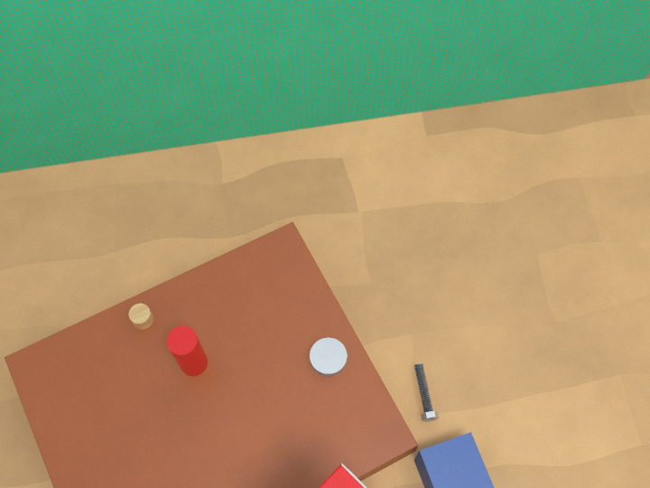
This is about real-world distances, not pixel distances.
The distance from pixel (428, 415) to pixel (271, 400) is 4 in.
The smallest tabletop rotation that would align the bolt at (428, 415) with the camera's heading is 9°.
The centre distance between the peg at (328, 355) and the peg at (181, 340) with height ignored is 3 in.
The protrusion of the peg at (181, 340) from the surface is 2 in.
